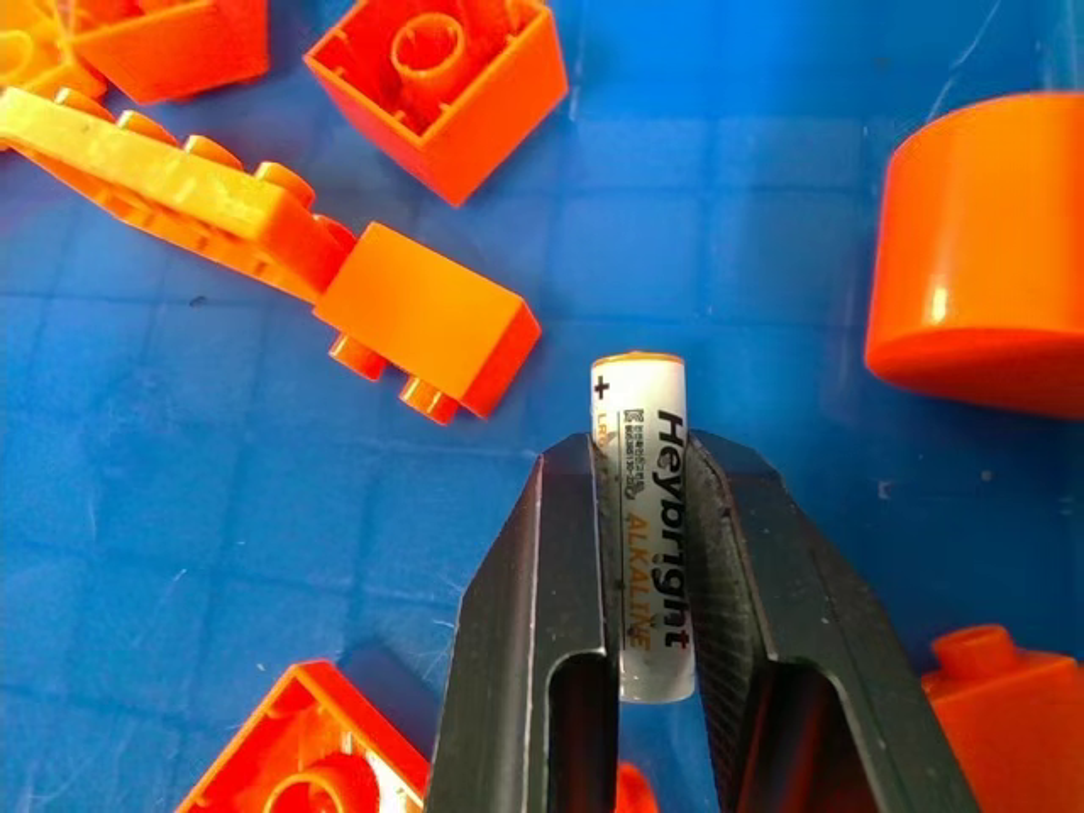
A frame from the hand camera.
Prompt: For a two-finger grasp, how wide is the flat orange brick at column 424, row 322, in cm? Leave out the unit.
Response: 2.1

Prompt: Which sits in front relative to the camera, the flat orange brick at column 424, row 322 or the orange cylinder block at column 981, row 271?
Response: orange cylinder block

